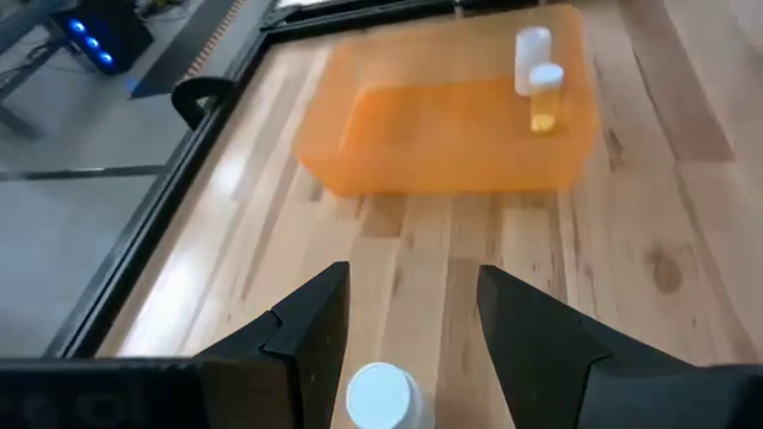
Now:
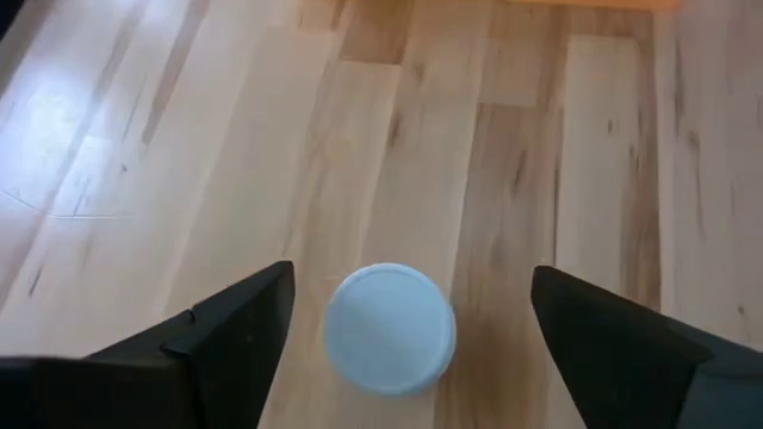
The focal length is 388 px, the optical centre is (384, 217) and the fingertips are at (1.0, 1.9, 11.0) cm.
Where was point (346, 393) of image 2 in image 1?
out of view
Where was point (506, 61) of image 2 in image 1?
[464, 229]
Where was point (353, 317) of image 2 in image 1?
[360, 393]
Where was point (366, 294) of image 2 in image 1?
[367, 380]
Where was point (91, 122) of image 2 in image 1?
[209, 289]
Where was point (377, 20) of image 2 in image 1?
[385, 210]
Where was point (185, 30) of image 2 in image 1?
[266, 226]
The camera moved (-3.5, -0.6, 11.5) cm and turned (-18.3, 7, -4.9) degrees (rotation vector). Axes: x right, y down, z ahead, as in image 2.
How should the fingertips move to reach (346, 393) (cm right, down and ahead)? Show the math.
Match in image 1: out of view, so can't triangulate
Depth ≈ 16.8 cm
Right of the camera = (x - centre x) * depth / focal length = (346 - 384) * 16.8 / 388 = -1.6 cm
Down from the camera = (y - centre y) * depth / focal length = (393 - 217) * 16.8 / 388 = 7.6 cm
From the fingertips = (right, down, depth) - fingertips = (-1.6, 7.6, 16.8) - (1.0, 1.9, 11.0) = (-2.6, 5.7, 5.8) cm
If I closed now, would that point be between the fingertips? no
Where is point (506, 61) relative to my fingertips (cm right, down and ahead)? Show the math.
Match in image 1: (464, 229)
Lens distortion: small
Without the rotation = (464, 229) rotated by (18.3, -7, 4.9) degrees = (421, 108)
Shift in x = 421 - 506 = -85 px
Pixels from centre = 421 - 384 = 37 px
Depth = (focal length * move right - pixels from centre * move ahead) / shift = (388 * (-3.5) - 37 * 11.5) / (-85) = (-1358 - 425.5) / (-85) = -1783.5 / (-85) = 21.0 cm
Right of the camera = (x - centre x) * depth / focal length = (506 - 384) * 21.0 / 388 = 6.6 cm
Down from the camera = (y - centre y) * depth / focal length = (61 - 217) * 21.0 / 388 = -8.4 cm
From the fingertips = (right, down, depth) - fingertips = (6.6, -8.4, 21.0) - (1.0, 1.9, 11.0) = (5.6, -10.3, 10.0) cm
If I closed now, would that point be between the fingertips? no
